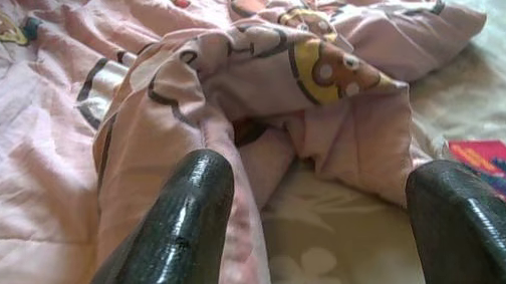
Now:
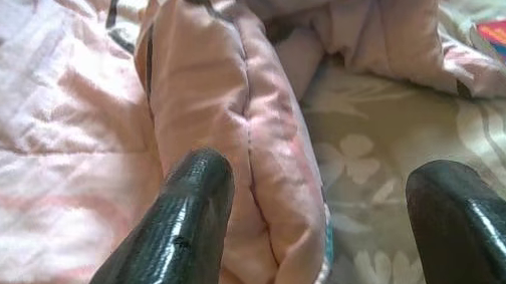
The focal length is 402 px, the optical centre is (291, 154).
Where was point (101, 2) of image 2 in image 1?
[79, 73]
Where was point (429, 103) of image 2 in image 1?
[397, 222]
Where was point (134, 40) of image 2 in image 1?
[102, 118]
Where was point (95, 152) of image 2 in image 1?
[30, 239]
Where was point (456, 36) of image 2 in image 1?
[428, 151]
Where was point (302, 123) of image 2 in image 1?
[260, 240]
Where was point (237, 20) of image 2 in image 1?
[204, 123]
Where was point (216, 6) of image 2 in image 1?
[183, 108]
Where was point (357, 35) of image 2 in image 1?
[329, 144]
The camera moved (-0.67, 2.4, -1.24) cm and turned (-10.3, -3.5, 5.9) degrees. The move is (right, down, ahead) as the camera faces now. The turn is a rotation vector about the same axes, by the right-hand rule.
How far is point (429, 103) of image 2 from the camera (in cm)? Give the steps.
Match in image 1: (397, 222)
Lens distortion: small
With the camera's turn undone = (397, 222) rotated by (10.3, 3.5, -5.9) degrees = (425, 137)
Shift in y = 137 − 103 = 34 px
Pixels from centre = 137 − 154 = -17 px
Depth = (focal length × move down − pixels from centre × move ahead) / shift = (402 × 2.4 − (-17) × (-1.24)) / 34 = (964.8 − 21.08) / 34 = 943.72 / 34 = 27.8 cm
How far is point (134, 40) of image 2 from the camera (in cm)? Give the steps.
Match in image 1: (102, 118)
Lens distortion: small
With the camera's turn undone = (102, 118) rotated by (10.3, 3.5, -5.9) degrees = (120, 64)
Shift in y = 64 − 40 = 24 px
Pixels from centre = 64 − 154 = -90 px
Depth = (focal length × move down − pixels from centre × move ahead) / shift = (402 × 2.4 − (-90) × (-1.24)) / 24 = (964.8 − 111.6) / 24 = 853.2 / 24 = 35.6 cm
